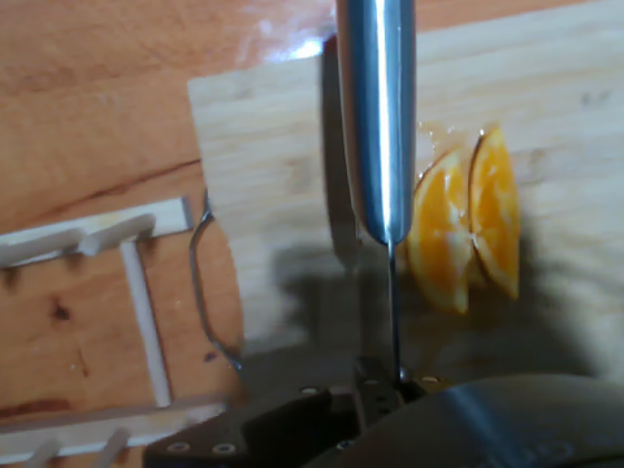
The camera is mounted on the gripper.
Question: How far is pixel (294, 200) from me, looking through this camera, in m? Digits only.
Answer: 0.334

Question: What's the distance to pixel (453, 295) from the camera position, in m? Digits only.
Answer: 0.320

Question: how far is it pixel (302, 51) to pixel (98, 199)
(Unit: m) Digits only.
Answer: 0.150

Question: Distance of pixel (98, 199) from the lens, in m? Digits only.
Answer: 0.351

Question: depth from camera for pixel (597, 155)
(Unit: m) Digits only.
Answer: 0.333

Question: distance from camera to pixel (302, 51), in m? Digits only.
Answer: 0.341

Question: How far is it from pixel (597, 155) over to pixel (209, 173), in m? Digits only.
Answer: 0.214

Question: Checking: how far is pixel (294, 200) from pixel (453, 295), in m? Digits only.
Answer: 0.101

